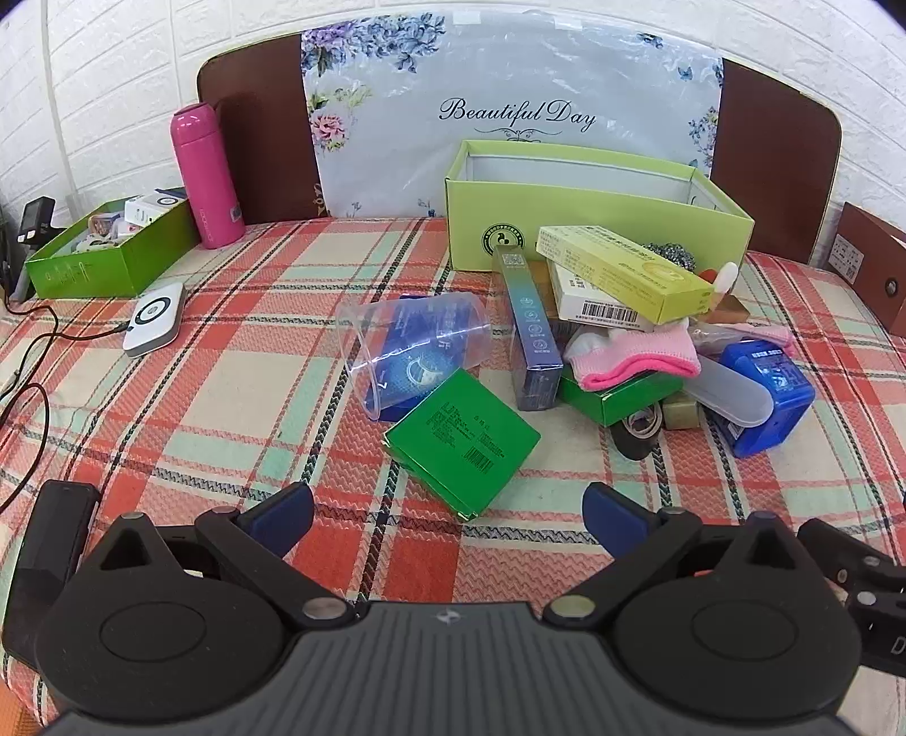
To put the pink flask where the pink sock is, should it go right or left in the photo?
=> Right.
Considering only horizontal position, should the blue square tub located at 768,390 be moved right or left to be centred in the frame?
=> Left.
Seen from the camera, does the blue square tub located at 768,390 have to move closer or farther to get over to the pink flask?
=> Farther.
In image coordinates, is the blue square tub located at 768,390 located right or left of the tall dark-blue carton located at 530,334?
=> Right.
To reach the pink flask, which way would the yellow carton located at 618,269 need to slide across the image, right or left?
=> Left.
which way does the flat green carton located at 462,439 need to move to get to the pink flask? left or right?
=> Left.
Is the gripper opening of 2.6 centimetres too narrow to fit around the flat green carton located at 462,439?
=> Yes.
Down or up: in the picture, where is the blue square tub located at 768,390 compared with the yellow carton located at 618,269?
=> Down.
